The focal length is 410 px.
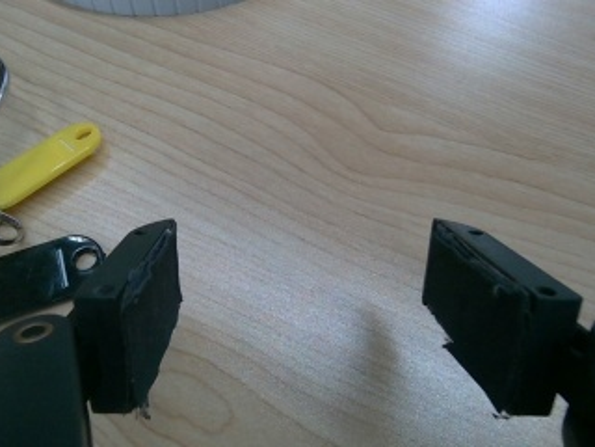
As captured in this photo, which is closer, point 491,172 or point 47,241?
point 47,241

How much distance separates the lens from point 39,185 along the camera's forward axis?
0.13 metres

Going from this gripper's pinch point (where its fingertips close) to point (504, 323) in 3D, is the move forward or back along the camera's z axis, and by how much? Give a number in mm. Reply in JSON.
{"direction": "back", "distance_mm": 39}

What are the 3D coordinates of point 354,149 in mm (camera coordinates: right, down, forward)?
(22, -28, 159)

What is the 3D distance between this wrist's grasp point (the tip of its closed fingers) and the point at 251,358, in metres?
0.04

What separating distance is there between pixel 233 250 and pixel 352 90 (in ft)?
0.29

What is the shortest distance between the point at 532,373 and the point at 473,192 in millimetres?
93

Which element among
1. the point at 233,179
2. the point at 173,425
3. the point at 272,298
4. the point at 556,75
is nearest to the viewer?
the point at 173,425

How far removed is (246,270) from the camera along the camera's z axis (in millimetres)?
131

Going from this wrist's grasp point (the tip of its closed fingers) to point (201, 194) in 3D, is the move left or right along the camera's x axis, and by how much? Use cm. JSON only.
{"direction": "left", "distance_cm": 3.5}

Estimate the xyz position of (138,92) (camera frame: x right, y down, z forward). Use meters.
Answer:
(-0.067, -0.055, 0.165)

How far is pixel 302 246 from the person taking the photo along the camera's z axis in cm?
13.7

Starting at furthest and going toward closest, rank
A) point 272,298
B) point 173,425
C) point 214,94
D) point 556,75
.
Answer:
point 556,75 > point 214,94 > point 272,298 > point 173,425

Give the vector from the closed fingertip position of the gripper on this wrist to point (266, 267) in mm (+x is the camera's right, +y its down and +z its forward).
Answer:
(-10, 8, 19)

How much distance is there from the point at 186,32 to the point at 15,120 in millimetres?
84

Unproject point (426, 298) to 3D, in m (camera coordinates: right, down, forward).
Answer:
(0.034, 0.020, 0.111)

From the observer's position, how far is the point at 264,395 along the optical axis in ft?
0.37

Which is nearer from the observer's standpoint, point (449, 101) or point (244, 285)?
point (244, 285)

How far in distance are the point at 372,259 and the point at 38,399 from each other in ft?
0.35

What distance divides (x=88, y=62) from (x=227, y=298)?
4.96 inches

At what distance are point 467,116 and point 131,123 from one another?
0.451ft

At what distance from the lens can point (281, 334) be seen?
122 mm

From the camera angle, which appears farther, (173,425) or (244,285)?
(244,285)

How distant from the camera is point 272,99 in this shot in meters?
0.17

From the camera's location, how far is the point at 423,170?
157 millimetres

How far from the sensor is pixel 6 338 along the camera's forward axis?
0.06 m

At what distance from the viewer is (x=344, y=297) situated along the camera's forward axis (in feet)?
0.43
